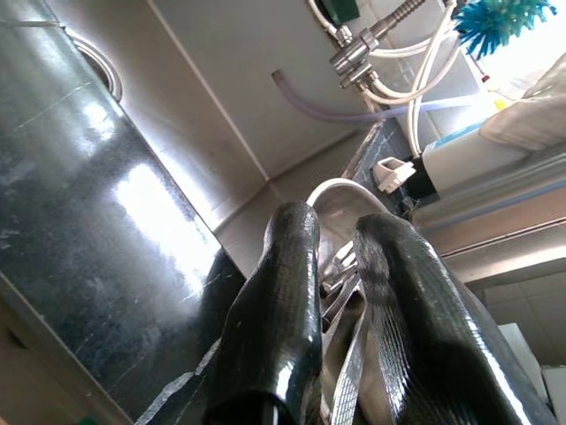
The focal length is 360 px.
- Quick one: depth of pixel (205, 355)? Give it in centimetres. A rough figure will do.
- About 14 cm.
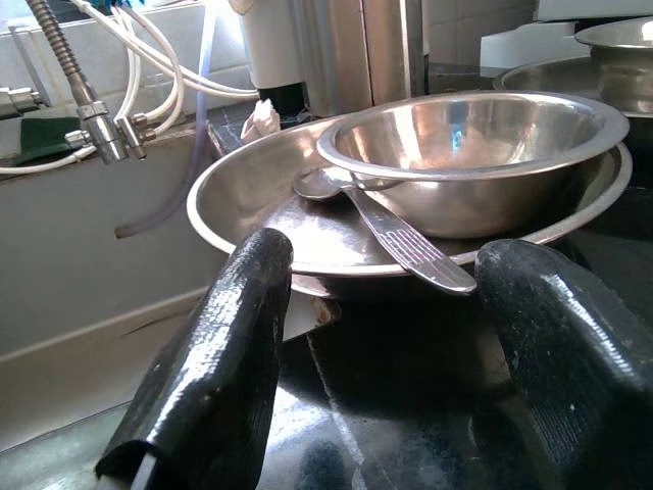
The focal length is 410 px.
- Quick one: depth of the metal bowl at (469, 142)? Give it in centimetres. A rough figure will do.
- About 21 cm.
